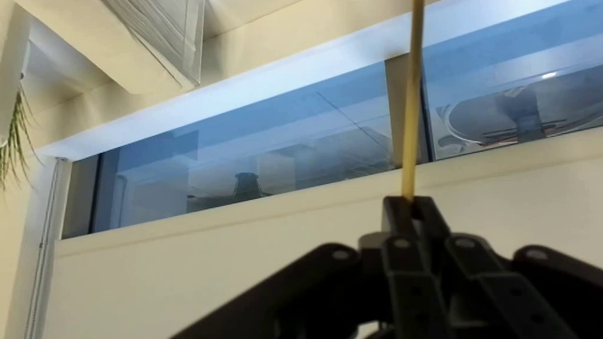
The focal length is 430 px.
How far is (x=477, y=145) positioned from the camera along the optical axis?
1.300m

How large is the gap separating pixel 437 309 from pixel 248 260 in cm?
69.2

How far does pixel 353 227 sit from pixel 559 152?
0.304 metres

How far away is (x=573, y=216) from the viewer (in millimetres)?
515

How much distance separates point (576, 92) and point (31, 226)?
1333 millimetres

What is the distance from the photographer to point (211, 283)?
0.787 m

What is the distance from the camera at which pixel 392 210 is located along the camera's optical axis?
15.3 centimetres

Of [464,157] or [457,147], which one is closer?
[464,157]

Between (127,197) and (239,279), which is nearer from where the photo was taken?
(239,279)

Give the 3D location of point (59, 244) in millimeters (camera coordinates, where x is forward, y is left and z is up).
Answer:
(1053, 567, -179)

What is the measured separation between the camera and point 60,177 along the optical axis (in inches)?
44.05

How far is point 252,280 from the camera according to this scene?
0.741 meters

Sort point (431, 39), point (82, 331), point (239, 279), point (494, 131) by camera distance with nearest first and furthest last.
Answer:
point (431, 39), point (239, 279), point (82, 331), point (494, 131)

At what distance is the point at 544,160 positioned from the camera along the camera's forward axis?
549 millimetres

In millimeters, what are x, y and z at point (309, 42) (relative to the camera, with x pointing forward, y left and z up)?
(716, -14, 209)

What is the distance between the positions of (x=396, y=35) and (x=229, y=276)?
49.5 cm

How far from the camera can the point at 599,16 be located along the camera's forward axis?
0.664m

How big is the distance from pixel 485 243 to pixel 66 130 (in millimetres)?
1068

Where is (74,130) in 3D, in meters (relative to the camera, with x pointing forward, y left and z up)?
(1.000, 0.503, 0.086)

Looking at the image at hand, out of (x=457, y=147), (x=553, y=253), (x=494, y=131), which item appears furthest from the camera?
(x=457, y=147)

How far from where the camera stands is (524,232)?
1.766ft

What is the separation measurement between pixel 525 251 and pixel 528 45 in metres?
0.727

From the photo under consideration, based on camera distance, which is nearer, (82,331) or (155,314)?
(155,314)
